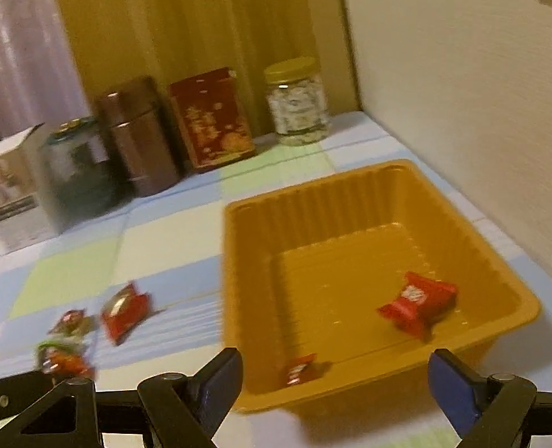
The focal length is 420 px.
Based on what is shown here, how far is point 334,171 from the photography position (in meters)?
0.622

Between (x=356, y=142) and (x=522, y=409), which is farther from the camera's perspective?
(x=356, y=142)

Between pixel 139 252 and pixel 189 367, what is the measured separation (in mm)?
252

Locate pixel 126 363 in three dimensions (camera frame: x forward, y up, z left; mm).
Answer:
(396, -137, 155)

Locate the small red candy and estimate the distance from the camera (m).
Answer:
[300, 369], 0.314 m

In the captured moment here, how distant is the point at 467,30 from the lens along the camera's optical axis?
0.367 meters

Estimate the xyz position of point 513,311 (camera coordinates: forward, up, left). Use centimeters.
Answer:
(25.5, -5.9, -16.2)

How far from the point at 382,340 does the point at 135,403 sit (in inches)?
11.30

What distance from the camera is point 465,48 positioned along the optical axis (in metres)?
0.383

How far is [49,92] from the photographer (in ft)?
4.789

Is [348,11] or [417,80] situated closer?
[417,80]

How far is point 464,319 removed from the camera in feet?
1.069

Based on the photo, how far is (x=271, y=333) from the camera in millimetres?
362

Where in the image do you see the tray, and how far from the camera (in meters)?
(246, 225), 0.460 meters

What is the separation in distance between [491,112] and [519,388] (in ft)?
1.206

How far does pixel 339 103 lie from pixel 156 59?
1.193ft

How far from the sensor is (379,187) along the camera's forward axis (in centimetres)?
46.0

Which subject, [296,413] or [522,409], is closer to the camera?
[522,409]

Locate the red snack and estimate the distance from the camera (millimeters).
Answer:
(416, 302), 325 millimeters

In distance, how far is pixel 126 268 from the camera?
0.555m
